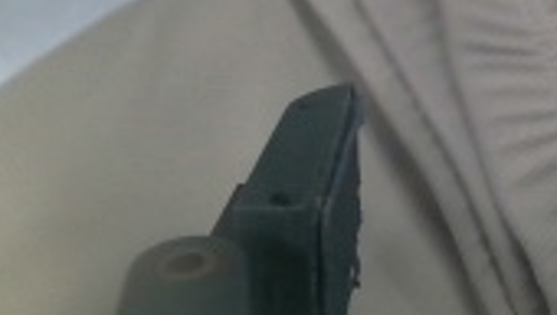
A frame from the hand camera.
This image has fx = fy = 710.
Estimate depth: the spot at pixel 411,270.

3.9 inches

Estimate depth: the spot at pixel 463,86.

4.2 inches

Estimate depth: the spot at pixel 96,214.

4.6 inches

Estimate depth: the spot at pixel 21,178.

4.9 inches

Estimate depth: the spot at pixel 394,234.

4.0 inches

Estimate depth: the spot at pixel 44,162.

4.9 inches

